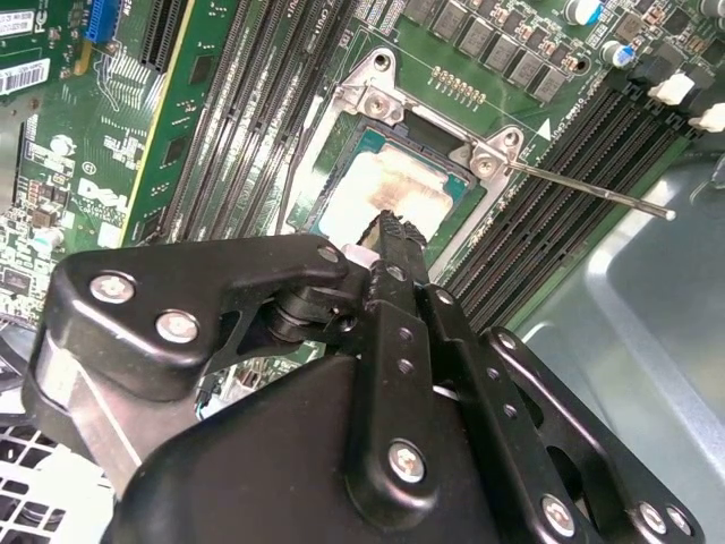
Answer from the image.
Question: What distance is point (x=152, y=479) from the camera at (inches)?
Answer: 2.0 in

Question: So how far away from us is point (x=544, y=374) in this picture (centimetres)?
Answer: 11.3 cm

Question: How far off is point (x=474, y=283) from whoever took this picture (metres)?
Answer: 0.203 m

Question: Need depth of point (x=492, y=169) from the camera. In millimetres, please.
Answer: 169 mm

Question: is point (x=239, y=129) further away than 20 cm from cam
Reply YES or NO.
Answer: NO

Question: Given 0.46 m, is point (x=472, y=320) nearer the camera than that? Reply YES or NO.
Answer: YES

